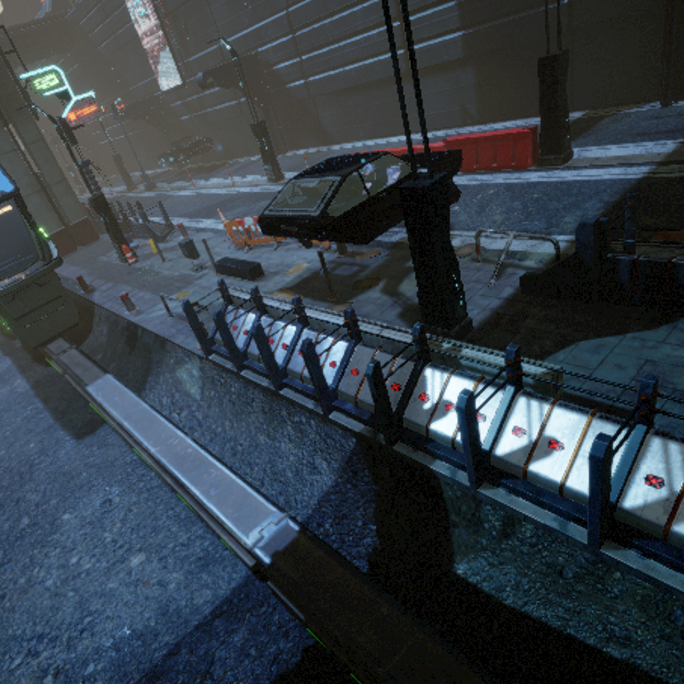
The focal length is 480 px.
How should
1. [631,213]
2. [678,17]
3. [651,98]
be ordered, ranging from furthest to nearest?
1. [651,98]
2. [678,17]
3. [631,213]

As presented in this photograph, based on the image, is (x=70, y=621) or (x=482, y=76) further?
(x=482, y=76)

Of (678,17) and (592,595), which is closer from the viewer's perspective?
(592,595)

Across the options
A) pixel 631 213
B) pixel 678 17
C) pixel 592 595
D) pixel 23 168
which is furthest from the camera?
pixel 23 168

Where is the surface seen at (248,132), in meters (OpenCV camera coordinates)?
(-5.72, -12.44, 29.05)

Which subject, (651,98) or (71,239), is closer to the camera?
(651,98)

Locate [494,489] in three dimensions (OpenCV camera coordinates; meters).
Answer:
(1.59, 1.59, 5.30)

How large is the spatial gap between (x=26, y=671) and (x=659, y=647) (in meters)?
7.27

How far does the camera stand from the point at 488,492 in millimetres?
5286

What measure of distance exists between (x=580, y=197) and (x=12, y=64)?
139 ft

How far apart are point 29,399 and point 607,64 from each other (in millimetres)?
19486

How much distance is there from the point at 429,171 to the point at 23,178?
20353 millimetres

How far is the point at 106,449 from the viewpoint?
9.65 metres

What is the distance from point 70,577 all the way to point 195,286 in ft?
27.1

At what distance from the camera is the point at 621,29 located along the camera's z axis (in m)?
15.2

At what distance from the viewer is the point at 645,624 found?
4.32 meters

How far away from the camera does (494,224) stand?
11258mm

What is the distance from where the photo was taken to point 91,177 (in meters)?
17.5

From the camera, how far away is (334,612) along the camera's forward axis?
491 cm

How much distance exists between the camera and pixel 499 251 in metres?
10.1

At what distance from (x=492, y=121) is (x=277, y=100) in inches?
470

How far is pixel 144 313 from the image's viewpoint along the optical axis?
41.5 ft

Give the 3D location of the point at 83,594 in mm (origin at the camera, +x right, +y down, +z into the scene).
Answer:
(-3882, 3793, 6649)
